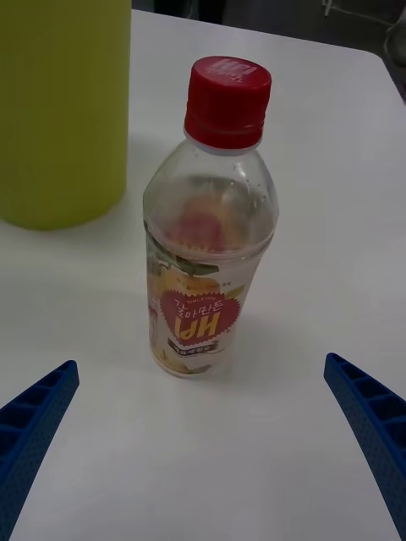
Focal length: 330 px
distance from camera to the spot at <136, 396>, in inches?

9.5 inches

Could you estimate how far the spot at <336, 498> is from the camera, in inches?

8.3 inches

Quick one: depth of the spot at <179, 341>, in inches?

8.4 inches

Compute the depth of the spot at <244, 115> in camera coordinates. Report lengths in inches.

4.7 inches

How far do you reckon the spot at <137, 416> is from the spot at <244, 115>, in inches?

8.0 inches

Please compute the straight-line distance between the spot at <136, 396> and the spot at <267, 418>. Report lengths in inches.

3.8 inches

